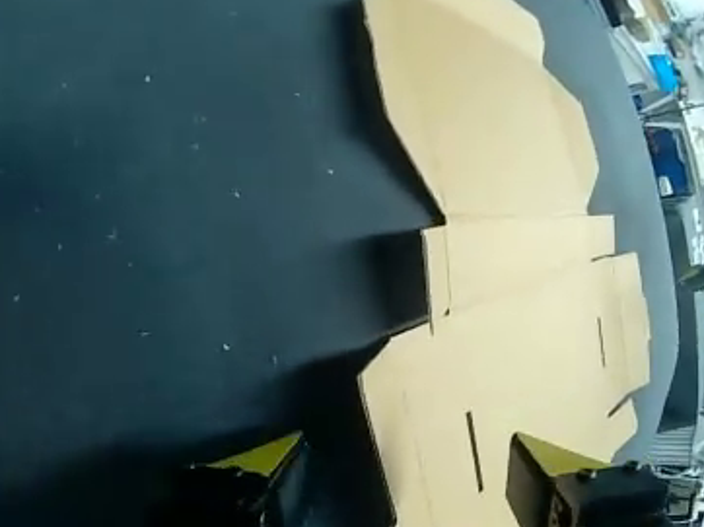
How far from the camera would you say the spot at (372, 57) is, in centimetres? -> About 16.9 cm.
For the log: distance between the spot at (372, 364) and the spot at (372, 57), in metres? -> About 0.132 m.
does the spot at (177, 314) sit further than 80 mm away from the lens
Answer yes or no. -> Yes.
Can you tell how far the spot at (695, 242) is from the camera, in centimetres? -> About 107.2 cm.
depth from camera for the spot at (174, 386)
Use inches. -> About 4.0 in.
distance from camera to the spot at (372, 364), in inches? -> About 5.5 in.
